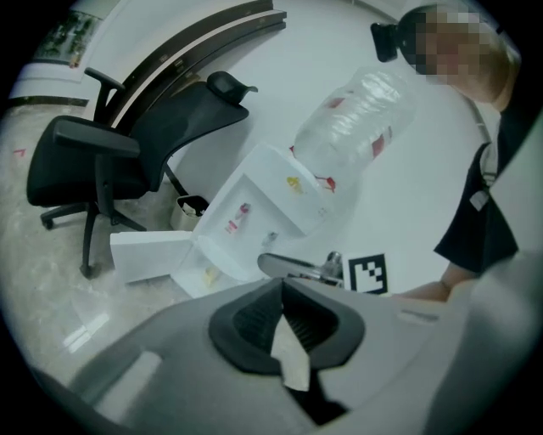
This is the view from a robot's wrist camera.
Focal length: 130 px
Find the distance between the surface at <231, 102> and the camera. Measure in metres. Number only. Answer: 0.496
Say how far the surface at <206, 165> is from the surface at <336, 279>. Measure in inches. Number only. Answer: 39.9
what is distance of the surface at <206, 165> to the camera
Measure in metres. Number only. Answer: 0.837
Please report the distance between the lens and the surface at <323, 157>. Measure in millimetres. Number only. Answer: 335
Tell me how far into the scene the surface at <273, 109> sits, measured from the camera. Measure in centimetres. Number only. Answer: 65.1
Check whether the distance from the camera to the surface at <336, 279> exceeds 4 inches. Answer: Yes.
